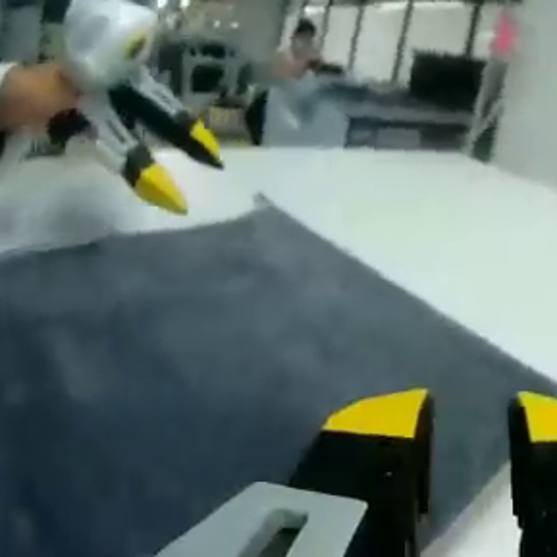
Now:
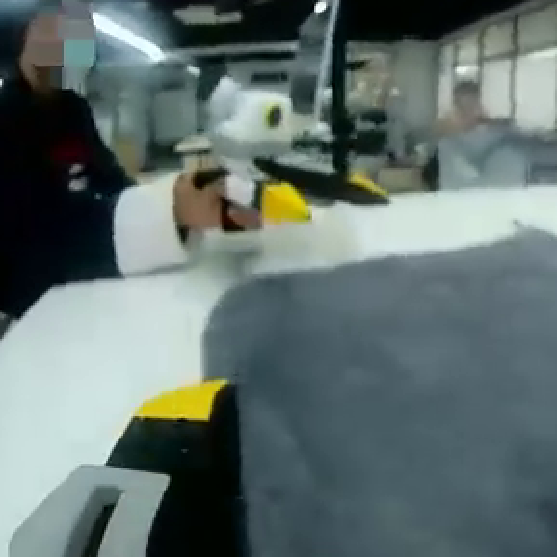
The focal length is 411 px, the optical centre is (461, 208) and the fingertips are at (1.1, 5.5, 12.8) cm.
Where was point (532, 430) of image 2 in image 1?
[149, 467]
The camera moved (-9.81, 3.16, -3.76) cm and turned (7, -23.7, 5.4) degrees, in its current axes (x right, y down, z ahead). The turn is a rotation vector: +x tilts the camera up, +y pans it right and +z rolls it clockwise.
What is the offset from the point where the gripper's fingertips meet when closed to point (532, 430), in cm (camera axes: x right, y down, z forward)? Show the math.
Match in image 1: (149, 467)
Lens distortion: too large to triangulate
Depth by eye: about 16.2 cm
Right of the camera: about 3.2 cm
Down from the camera: about 9.9 cm
Offset = (right, down, depth) - fingertips = (3.2, 9.9, 16.2) - (1.1, 5.5, 12.8) = (2.1, 4.4, 3.4) cm
Between the fingers? no
